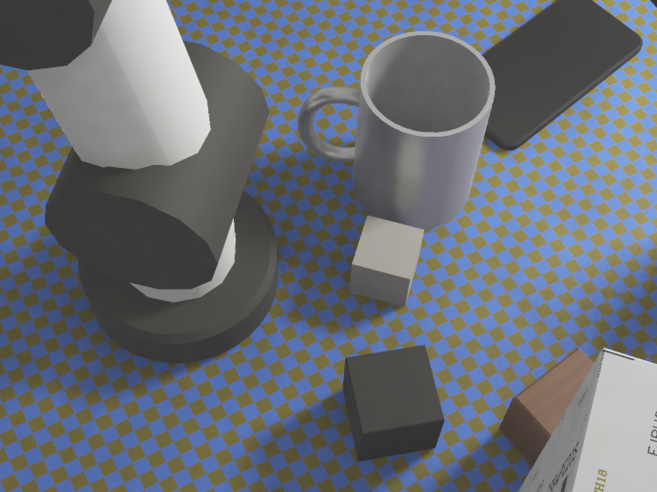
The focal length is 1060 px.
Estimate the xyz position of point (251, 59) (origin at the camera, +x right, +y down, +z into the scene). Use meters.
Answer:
(-0.054, -0.132, 0.747)

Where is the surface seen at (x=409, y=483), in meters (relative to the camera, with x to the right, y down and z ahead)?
(0.045, 0.133, 0.596)

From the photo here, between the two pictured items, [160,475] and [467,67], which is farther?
[467,67]

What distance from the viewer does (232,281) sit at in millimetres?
618

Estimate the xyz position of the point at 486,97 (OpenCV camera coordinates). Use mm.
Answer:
(92, -87, 622)

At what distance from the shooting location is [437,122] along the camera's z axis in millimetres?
696

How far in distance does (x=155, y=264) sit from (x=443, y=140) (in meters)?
0.176

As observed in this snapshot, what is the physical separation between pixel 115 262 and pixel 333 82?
252mm

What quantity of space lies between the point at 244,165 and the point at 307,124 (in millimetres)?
110

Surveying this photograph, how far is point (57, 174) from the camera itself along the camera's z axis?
69.4 centimetres

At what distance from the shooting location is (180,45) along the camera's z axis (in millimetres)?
483

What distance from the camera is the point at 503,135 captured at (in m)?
0.709

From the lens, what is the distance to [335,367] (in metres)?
0.630

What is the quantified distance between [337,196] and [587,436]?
32.4 centimetres

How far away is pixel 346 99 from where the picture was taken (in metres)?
0.622

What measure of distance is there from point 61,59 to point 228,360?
0.871 ft

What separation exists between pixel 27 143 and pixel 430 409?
12.90 inches

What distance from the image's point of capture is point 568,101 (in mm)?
725

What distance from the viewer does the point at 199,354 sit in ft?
2.031
